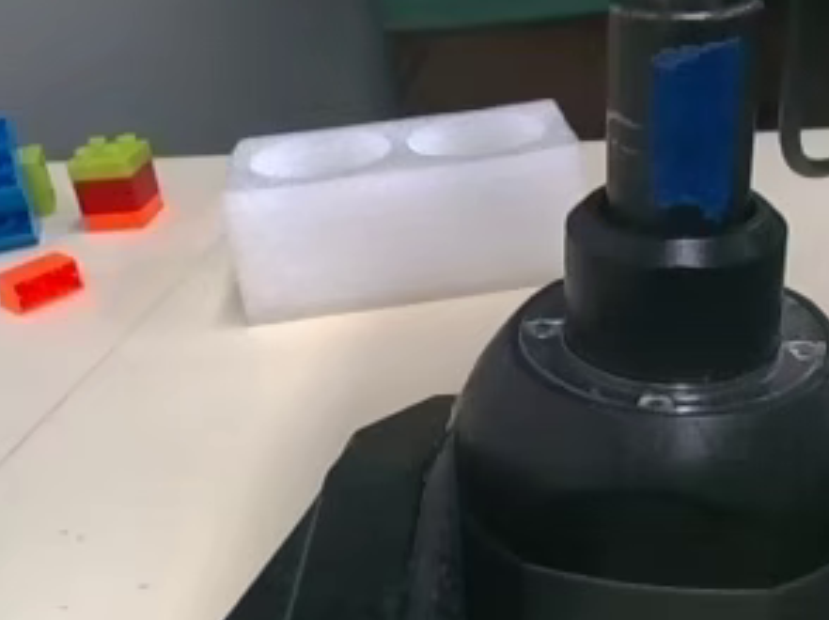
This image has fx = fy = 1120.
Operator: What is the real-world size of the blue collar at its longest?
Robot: 0.4 in.
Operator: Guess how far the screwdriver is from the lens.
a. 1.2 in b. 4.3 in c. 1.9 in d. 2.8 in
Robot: d
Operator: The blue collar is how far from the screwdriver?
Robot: 1.2 in.
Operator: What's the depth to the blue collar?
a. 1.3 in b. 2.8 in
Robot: b
